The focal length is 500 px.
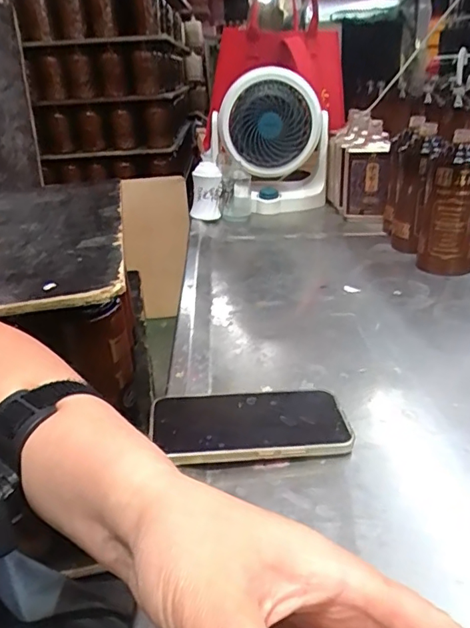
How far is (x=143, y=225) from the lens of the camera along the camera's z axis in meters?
1.84

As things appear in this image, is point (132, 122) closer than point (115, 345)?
No

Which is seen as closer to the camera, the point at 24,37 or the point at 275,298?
the point at 275,298

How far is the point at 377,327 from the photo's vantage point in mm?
581

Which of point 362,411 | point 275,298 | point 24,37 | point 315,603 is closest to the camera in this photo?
point 315,603

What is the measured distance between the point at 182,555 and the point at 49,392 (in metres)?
0.16

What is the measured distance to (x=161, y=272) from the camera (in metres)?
1.85

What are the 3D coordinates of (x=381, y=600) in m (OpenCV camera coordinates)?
(0.051, 0.099, 0.172)

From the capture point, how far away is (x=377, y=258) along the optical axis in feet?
2.58

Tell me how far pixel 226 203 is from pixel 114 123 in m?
0.97

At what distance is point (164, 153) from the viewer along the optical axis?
1.76m

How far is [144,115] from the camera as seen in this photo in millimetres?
1701

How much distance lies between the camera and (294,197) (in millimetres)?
997

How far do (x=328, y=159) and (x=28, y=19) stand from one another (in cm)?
116.7

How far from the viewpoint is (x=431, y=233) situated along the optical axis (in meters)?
0.70

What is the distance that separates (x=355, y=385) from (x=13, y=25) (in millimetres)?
1581

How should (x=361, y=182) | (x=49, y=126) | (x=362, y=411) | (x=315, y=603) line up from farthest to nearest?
(x=49, y=126) → (x=361, y=182) → (x=362, y=411) → (x=315, y=603)

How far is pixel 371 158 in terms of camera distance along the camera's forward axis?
2.915ft

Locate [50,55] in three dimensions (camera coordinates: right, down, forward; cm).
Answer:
(-60.5, -85.0, 163.5)

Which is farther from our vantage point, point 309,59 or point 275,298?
point 309,59

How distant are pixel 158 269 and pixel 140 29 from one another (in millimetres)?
784

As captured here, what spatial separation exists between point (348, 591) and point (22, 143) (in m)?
1.75

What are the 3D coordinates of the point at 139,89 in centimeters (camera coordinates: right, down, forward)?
(-31.8, -74.8, 165.7)
